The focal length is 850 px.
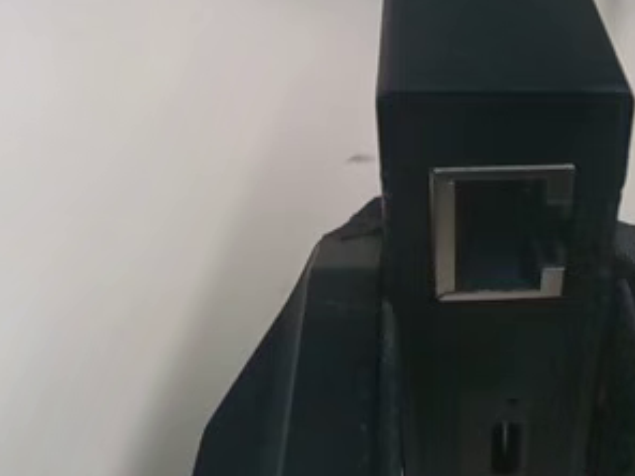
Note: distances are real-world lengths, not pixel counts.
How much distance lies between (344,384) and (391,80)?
0.024 meters

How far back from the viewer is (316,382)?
0.221 feet

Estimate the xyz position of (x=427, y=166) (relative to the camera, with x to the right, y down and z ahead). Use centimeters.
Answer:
(0.9, -0.6, 6.9)

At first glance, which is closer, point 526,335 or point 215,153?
point 526,335

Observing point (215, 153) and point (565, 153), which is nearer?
point (565, 153)

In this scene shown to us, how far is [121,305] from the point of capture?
0.596 ft

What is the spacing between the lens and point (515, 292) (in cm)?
7.3

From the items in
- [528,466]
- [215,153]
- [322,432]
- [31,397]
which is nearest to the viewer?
[322,432]

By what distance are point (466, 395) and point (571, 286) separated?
0.59 inches

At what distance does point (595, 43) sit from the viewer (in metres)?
0.070

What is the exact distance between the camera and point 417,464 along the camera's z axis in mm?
86

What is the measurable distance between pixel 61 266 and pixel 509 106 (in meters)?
0.139

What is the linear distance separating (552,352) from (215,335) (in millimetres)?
113

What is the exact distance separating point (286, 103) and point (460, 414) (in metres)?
0.154

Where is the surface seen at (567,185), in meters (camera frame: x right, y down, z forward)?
(0.021, -0.004, 0.068)

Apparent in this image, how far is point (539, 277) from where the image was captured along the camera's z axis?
7.2 cm

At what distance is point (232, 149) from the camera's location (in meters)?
0.212

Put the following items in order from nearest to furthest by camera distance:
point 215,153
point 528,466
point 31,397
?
point 528,466 < point 31,397 < point 215,153

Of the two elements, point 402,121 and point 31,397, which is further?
point 31,397

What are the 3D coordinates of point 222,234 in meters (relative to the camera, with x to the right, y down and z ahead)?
(-0.021, -0.001, 0.196)

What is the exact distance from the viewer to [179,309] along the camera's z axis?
0.183 meters

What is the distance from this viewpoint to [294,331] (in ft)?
0.241
